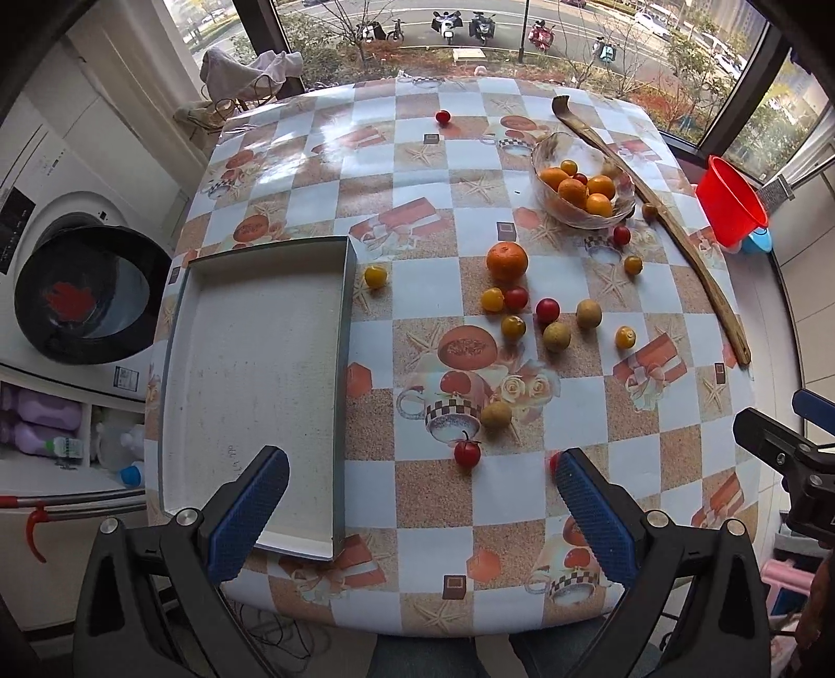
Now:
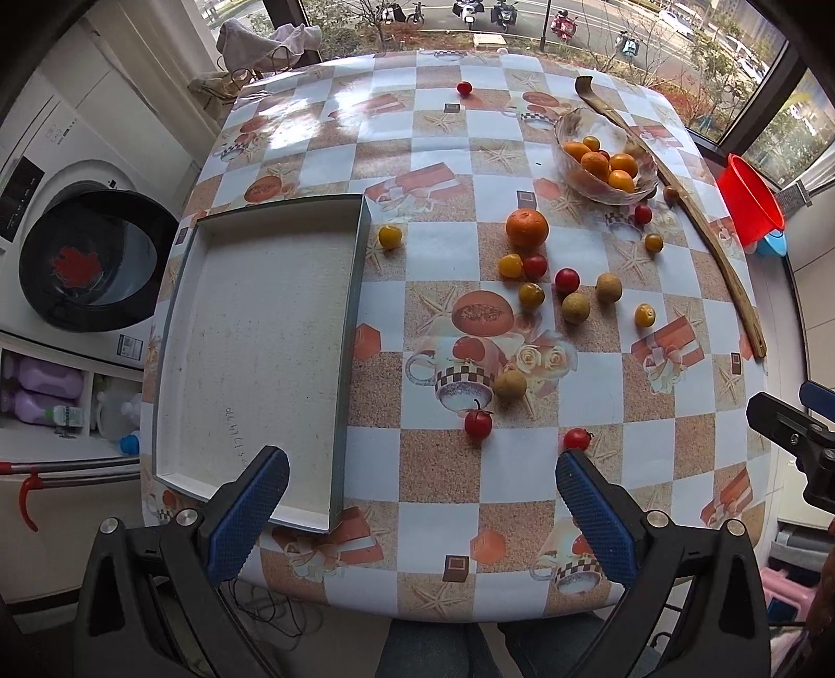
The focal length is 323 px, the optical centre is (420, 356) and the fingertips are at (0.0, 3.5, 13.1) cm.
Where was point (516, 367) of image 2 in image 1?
[502, 398]
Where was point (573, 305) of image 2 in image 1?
[554, 335]
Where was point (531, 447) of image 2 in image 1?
[519, 471]
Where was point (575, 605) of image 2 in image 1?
[571, 615]
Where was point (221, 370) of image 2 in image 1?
[221, 409]
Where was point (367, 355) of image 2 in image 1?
[359, 393]
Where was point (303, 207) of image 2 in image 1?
[290, 250]
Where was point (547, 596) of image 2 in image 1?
[543, 608]
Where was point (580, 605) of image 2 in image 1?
[576, 614]
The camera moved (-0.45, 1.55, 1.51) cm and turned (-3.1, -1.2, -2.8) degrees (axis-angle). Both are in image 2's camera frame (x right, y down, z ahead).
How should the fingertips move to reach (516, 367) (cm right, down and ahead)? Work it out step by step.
In image 1: (502, 398)
Lens distortion: small
Without the rotation = (502, 398) rotated by (3.1, 1.2, 2.8) degrees = (507, 385)
Parallax in y = 385 - 367 = 18 px
Pixels from centre = 385 - 356 = 29 px
Depth = (focal length * move down - pixels from centre * move ahead) / parallax = (323 * 1.55 - 29 * 1.51) / 18 = (500.65 - 43.79) / 18 = 456.86 / 18 = 25.4 cm
Right of the camera ~ 7.8 cm
Down from the camera ~ 0.9 cm
Offset = (right, down, depth) - fingertips = (7.8, 0.9, 25.4) - (0.0, 3.5, 13.1) = (7.8, -2.6, 12.3) cm
Between the fingers? no
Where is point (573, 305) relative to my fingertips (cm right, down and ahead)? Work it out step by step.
In image 1: (554, 335)
Lens distortion: too large to triangulate
Depth ~ 24.1 cm
Right of the camera ~ 12.5 cm
Down from the camera ~ -4.2 cm
Offset = (right, down, depth) - fingertips = (12.5, -4.2, 24.1) - (0.0, 3.5, 13.1) = (12.5, -7.7, 11.0) cm
Between the fingers? no
